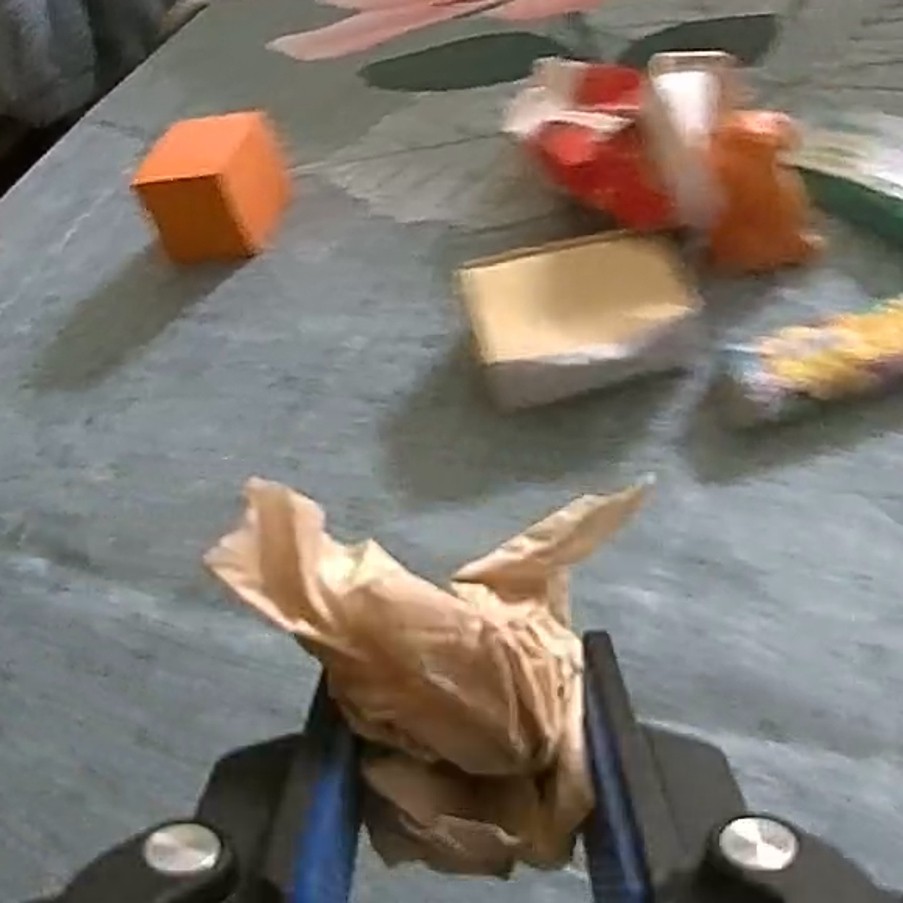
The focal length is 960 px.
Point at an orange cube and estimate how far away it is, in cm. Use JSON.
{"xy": [215, 187], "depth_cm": 28.5}
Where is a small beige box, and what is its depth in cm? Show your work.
Pixel: (581, 324)
Edge pixels: (471, 343), (696, 287)
Size in the image = √((696 - 471)² + (343 - 287)²) = 232 px
Physical size ≈ 5.6 cm
Distance = focal length · physical size / size in the image = 960 · 5.6 / 232 = 23.2 cm
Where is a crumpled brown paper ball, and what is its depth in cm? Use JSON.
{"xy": [456, 667], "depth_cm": 9.6}
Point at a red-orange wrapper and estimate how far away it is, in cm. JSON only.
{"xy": [659, 153], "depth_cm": 23.2}
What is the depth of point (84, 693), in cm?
20.8
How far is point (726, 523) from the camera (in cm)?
20.1
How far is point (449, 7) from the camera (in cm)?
40.2
